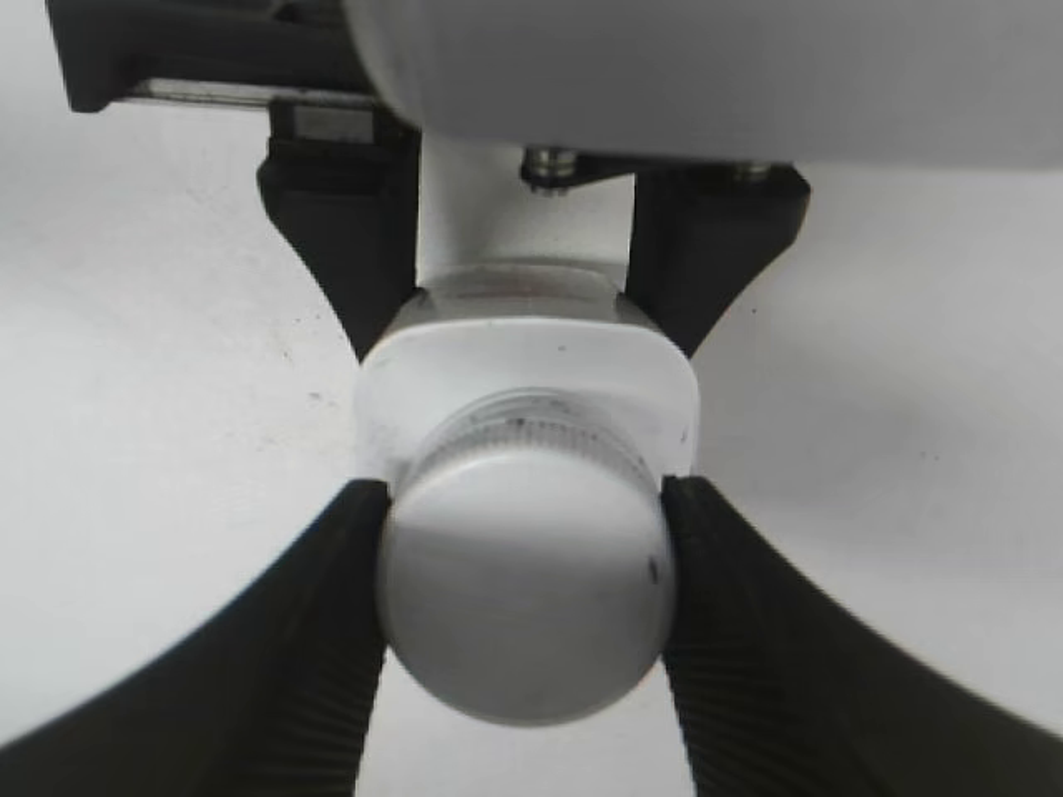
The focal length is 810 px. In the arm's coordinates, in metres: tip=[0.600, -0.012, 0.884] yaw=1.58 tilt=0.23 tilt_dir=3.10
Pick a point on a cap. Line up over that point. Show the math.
Cap: at (527, 606)
Where the gripper would land: (527, 539)
Offset right in the image ≈ -0.001 m
Offset up in the image ≈ -0.001 m
Image right, in the arm's axes = (cos(yaw), sin(yaw)) = (cos(1.58), sin(1.58)) = (-0.009, 1.000)
Image up, in the arm's axes = (-sin(yaw), cos(yaw)) = (-1.000, -0.009)
Move = offset right * image right + offset up * image up = -0.001 * (-0.009, 1.000) + (-0.001) * (-1.000, -0.009) = (0.001, -0.001) m
Goal = tip + move = (0.600, -0.012) + (0.001, -0.001) = (0.601, -0.013) m
Distance to move = sqrt(0.001^2 + (-0.001)^2) = 0.001 m
Lined up before moving (within 0.02 m)? 0.001 < 0.02, so yes
